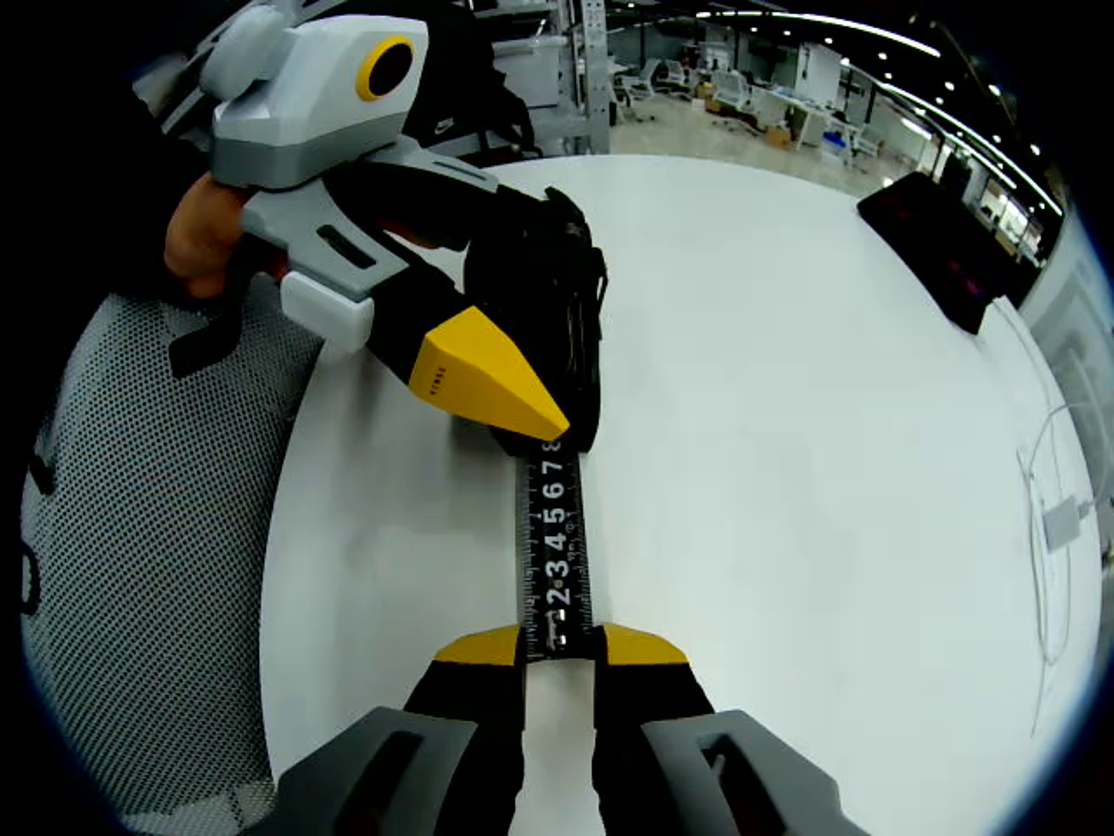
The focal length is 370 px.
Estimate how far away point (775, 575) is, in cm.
12.9
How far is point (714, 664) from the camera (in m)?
0.116
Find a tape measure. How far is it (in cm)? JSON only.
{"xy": [554, 593], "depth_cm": 11.3}
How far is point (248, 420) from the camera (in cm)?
17.1
